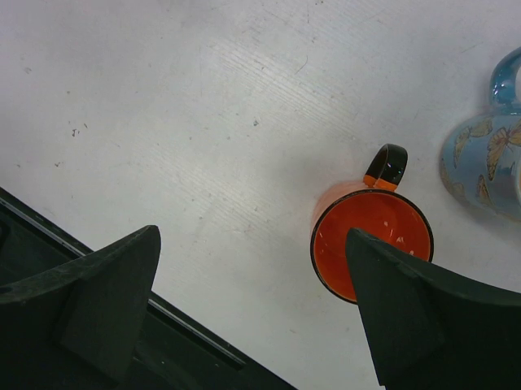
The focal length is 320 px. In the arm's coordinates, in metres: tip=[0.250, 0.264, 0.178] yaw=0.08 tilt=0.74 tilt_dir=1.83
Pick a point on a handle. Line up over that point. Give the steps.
Handle: pixel (384, 174)
Spot straight below the gripper: (282, 188)
Offset right in the image ≈ 0.080 m
Offset up in the image ≈ 0.022 m
Image right, in the arm's axes = (cos(yaw), sin(yaw)) = (cos(0.08), sin(0.08)) = (0.997, 0.080)
Image up, in the arm's axes = (-sin(yaw), cos(yaw)) = (-0.080, 0.997)
Move = offset right × image right + offset up × image up = 0.080 × (0.997, 0.080) + 0.022 × (-0.080, 0.997) = (0.078, 0.028) m
New position = tip + move = (0.250, 0.264) + (0.078, 0.028) = (0.328, 0.292) m
Distance to move = √(0.078² + 0.028²) = 0.083 m
Lined up before moving (within 0.02 m)? 0.083 ≥ 0.02, so no
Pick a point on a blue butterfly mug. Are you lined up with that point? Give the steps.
Blue butterfly mug: pixel (480, 170)
Spot straight below the gripper: (282, 188)
Offset right in the image ≈ 0.145 m
Offset up in the image ≈ 0.027 m
Image right, in the arm's axes = (cos(yaw), sin(yaw)) = (cos(0.08), sin(0.08)) = (0.997, 0.080)
Image up, in the arm's axes = (-sin(yaw), cos(yaw)) = (-0.080, 0.997)
Move = offset right × image right + offset up × image up = 0.145 × (0.997, 0.080) + 0.027 × (-0.080, 0.997) = (0.142, 0.039) m
New position = tip + move = (0.250, 0.264) + (0.142, 0.039) = (0.392, 0.303) m
Distance to move = √(0.142² + 0.039²) = 0.147 m
Lined up (within 0.02 m)? 0.147 ≥ 0.02, so no
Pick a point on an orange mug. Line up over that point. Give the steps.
Orange mug: pixel (368, 205)
Spot straight below the gripper: (282, 188)
Offset right in the image ≈ 0.082 m
Offset up in the image ≈ -0.013 m
Image right, in the arm's axes = (cos(yaw), sin(yaw)) = (cos(0.08), sin(0.08)) = (0.997, 0.080)
Image up, in the arm's axes = (-sin(yaw), cos(yaw)) = (-0.080, 0.997)
Move = offset right × image right + offset up × image up = 0.082 × (0.997, 0.080) + (-0.013) × (-0.080, 0.997) = (0.083, -0.006) m
New position = tip + move = (0.250, 0.264) + (0.083, -0.006) = (0.333, 0.258) m
Distance to move = √(0.083² + (-0.006)²) = 0.083 m
Lined up before moving (within 0.02 m)? 0.083 ≥ 0.02, so no
